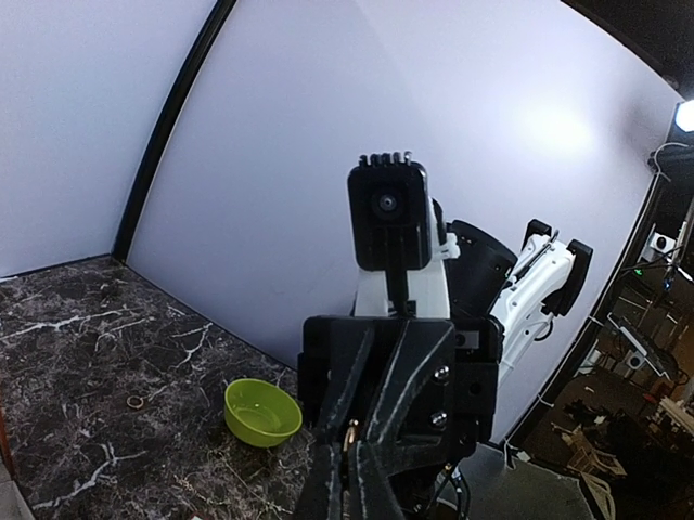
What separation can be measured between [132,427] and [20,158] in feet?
1.463

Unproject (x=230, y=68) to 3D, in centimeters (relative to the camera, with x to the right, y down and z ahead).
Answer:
(-23.1, -41.4, 70.6)

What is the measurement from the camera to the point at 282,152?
0.714 m

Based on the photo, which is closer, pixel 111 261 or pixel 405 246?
pixel 405 246

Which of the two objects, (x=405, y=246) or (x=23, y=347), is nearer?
(x=405, y=246)

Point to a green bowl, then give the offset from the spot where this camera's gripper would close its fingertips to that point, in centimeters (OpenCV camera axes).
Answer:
(262, 413), offset (-11.3, 17.0, 41.9)

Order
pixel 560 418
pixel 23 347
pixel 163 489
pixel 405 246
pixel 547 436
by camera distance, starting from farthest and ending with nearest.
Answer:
pixel 560 418
pixel 547 436
pixel 23 347
pixel 163 489
pixel 405 246

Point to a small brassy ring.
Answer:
(135, 402)

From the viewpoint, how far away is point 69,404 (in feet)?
1.145

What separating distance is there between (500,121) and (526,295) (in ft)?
1.372

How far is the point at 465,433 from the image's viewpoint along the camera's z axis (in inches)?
6.62

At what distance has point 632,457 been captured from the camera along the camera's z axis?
2.197 meters

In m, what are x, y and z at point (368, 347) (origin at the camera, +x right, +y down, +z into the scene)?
(0.012, 0.034, 0.144)

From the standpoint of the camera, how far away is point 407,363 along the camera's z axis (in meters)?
0.134

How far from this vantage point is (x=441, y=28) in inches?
24.20

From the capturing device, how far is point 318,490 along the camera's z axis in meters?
0.068

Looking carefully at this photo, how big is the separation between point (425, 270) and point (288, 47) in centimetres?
67.7

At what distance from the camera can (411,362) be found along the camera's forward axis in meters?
0.135

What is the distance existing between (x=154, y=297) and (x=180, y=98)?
0.435 metres
